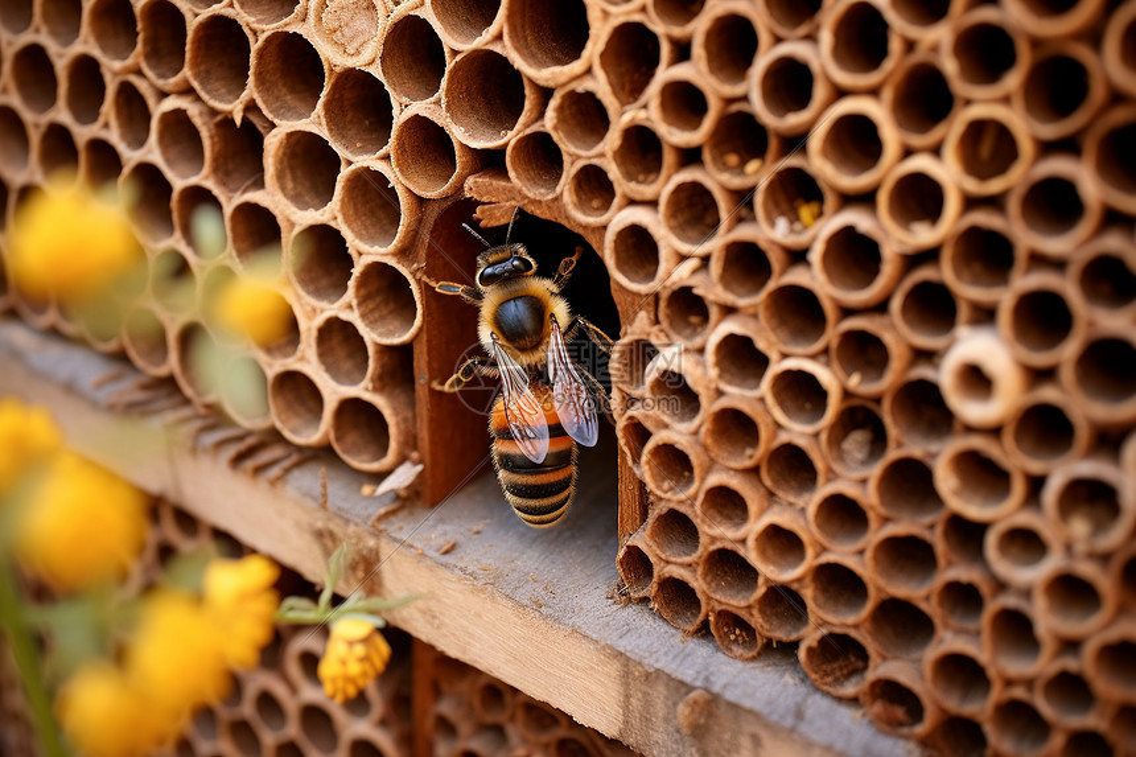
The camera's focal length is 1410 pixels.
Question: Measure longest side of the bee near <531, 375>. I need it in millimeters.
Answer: Approx. 19 millimeters.

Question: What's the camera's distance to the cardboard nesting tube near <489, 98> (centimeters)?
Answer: Approx. 8.3 centimeters.

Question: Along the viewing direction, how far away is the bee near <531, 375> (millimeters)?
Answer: Approx. 88 millimeters.

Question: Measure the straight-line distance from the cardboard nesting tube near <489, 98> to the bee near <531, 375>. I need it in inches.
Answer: Approx. 0.7 inches.

